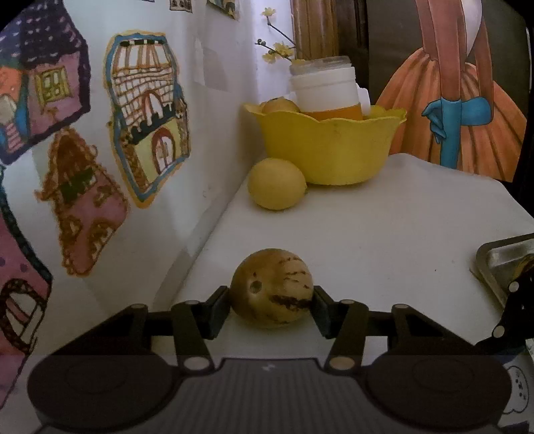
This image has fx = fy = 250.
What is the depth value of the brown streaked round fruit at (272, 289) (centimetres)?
Around 13.1 cm.
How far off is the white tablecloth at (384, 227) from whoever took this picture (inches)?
That's 9.2 in.
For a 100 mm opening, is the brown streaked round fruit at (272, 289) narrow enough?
Yes.
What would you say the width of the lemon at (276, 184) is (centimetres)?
Around 6.2 cm across.
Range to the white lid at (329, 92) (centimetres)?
Depth: 24.5 cm.
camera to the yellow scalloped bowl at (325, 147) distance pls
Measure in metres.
Somewhere near 0.249 m.
